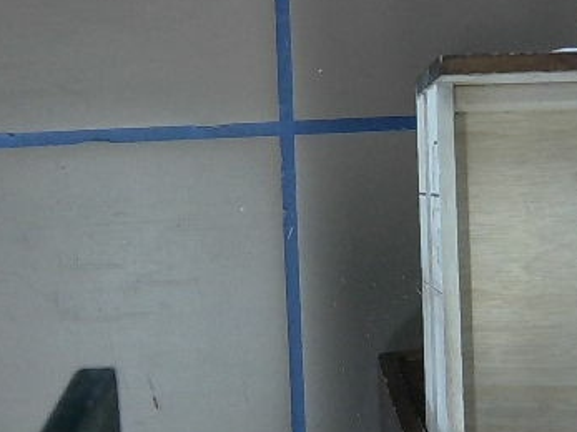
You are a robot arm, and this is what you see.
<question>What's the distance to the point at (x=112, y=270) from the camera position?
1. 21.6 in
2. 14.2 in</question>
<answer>1</answer>
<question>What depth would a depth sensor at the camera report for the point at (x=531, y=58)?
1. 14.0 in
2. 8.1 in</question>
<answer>1</answer>
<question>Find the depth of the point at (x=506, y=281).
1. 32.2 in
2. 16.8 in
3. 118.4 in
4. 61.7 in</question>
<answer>2</answer>
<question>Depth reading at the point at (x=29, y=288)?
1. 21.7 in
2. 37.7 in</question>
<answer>1</answer>
